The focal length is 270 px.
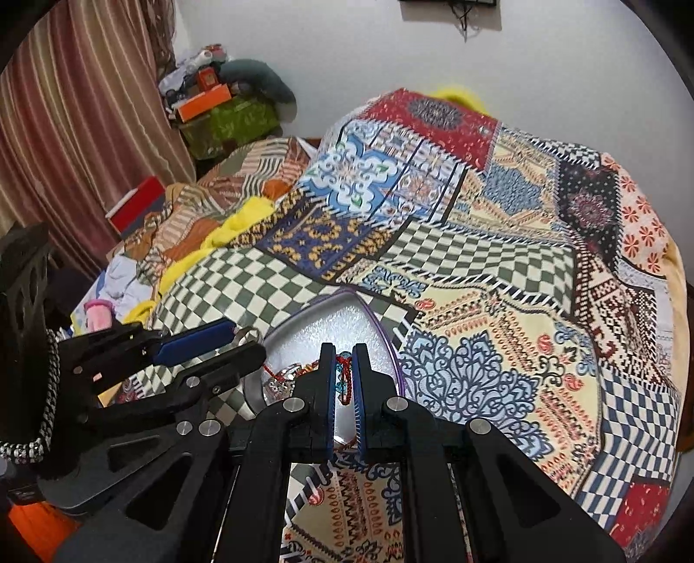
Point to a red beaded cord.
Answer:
(344,381)

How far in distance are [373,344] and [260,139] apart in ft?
5.150

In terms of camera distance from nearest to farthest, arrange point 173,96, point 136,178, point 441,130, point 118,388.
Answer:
1. point 118,388
2. point 441,130
3. point 173,96
4. point 136,178

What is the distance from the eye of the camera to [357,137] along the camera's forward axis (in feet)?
1.230

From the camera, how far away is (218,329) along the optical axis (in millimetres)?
153

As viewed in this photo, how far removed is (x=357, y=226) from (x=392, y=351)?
0.186 meters

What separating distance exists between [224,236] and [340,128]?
0.887 feet

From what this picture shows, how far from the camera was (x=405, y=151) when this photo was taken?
36.8 cm

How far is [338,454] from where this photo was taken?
151mm

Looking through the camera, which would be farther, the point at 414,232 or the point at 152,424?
the point at 414,232

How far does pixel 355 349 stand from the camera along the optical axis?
112mm

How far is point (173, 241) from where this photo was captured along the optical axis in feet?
2.106

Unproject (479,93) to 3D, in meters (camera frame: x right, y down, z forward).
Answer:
(0.598, -0.820, 0.797)

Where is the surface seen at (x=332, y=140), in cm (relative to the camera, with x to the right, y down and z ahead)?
(-1.0, -24.8, 40.7)

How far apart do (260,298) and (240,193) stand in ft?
2.291

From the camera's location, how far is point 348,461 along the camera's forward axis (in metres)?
0.147

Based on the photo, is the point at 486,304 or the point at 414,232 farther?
the point at 414,232

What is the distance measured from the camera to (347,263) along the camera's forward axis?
0.256m
